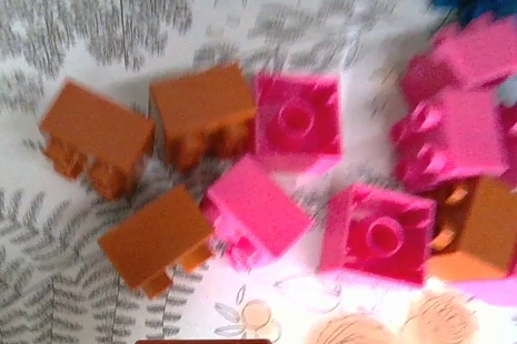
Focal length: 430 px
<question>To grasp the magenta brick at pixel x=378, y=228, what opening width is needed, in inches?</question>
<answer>Approx. 1.4 inches.</answer>
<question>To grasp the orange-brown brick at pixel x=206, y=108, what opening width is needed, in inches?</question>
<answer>Approx. 1.2 inches.</answer>
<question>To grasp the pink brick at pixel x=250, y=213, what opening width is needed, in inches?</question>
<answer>Approx. 1.2 inches.</answer>
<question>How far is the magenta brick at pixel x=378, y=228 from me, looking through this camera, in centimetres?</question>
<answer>Approx. 15.2 centimetres.</answer>
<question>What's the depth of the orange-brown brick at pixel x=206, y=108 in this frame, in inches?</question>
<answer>Approx. 5.5 inches.</answer>
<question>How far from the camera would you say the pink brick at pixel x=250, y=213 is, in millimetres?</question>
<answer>Approx. 136 millimetres.</answer>
